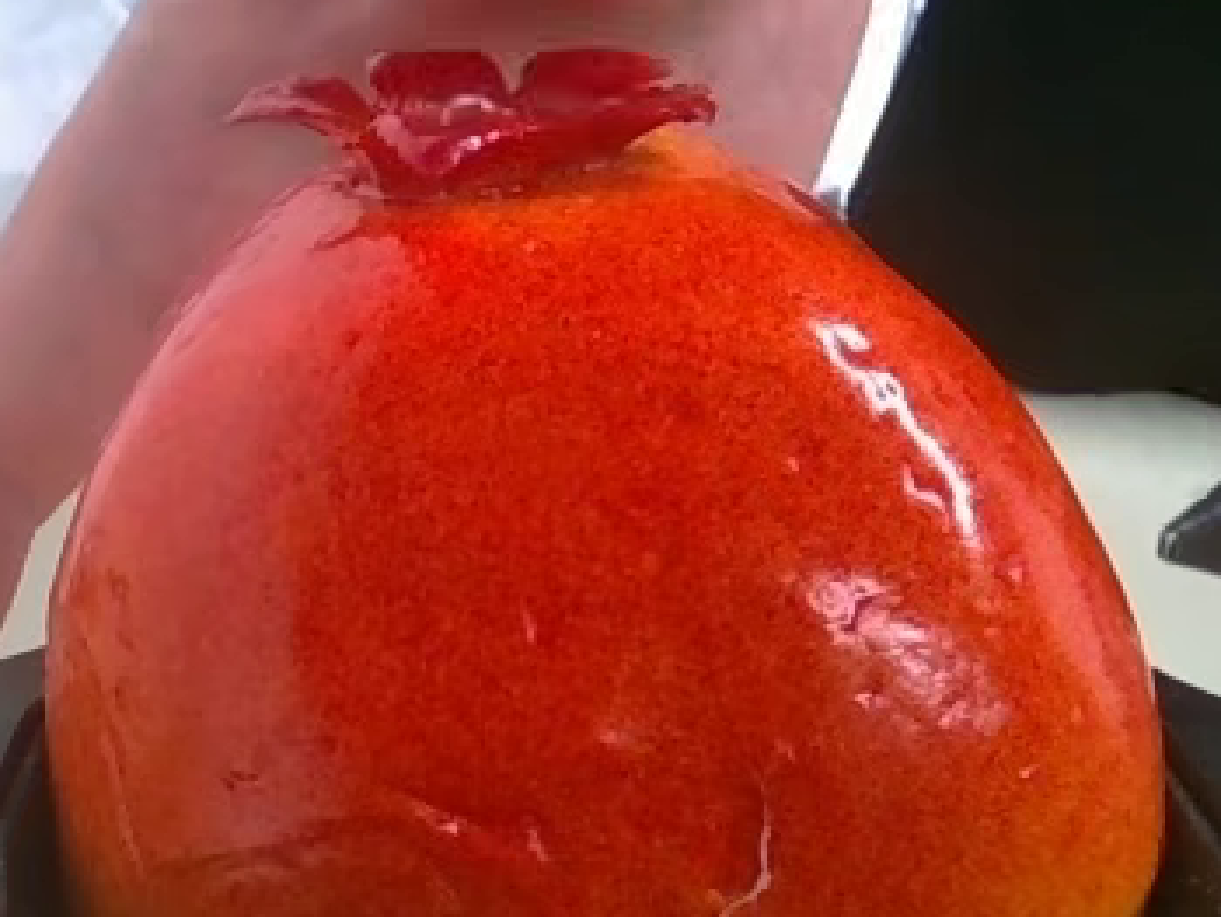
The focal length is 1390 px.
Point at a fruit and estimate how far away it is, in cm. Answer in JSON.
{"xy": [601, 699], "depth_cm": 6.4}
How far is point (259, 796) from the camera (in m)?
0.066
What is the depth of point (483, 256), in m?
0.070
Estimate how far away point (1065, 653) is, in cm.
6.9
